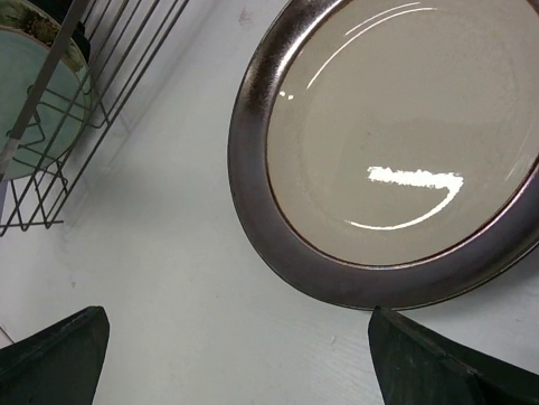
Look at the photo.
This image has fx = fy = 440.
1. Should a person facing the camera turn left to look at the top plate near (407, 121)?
yes
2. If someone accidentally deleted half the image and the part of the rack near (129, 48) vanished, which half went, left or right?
left
